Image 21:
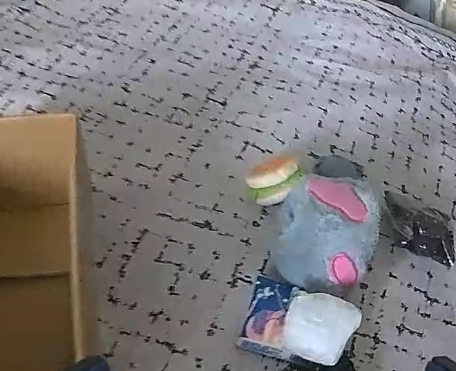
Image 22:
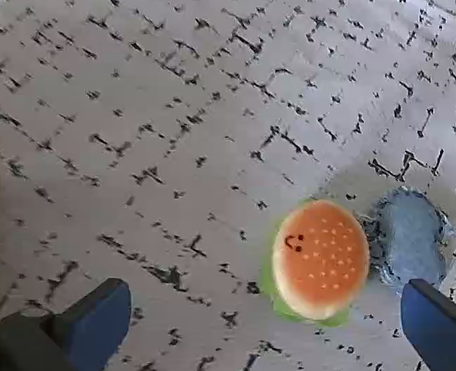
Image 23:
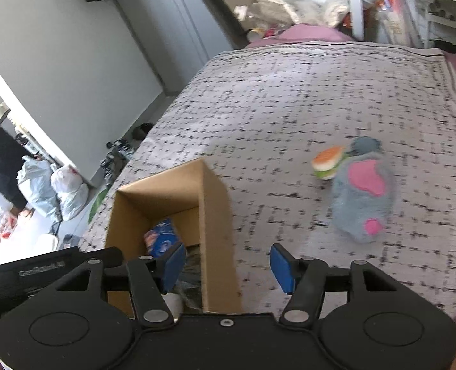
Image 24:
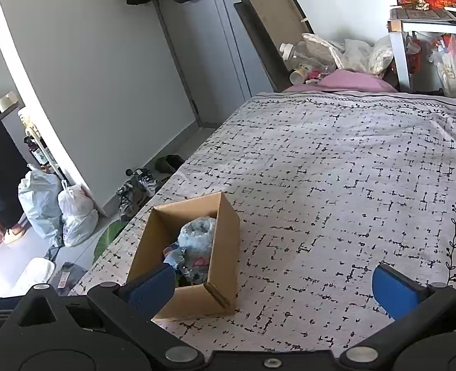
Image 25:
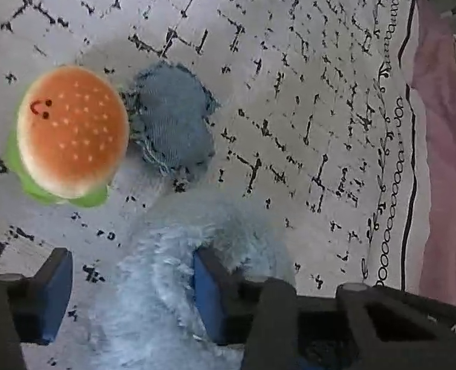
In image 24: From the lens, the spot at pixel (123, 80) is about 164.6 centimeters away.
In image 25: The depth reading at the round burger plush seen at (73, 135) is 17.2 centimeters.
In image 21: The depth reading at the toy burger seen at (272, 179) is 40.8 centimeters.
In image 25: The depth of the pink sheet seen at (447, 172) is 45.0 centimeters.
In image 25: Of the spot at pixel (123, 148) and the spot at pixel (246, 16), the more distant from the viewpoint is the spot at pixel (246, 16).
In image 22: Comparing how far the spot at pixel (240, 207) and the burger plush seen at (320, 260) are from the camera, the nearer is the burger plush seen at (320, 260).
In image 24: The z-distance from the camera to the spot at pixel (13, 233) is 188.0 centimeters.
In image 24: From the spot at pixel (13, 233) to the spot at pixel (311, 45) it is 227.3 centimeters.
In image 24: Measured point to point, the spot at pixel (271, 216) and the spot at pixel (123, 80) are 143.0 centimeters apart.
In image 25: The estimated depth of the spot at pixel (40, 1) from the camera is 21.4 centimeters.
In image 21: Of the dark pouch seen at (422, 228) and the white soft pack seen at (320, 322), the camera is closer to the white soft pack.
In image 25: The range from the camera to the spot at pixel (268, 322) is 8.6 centimeters.
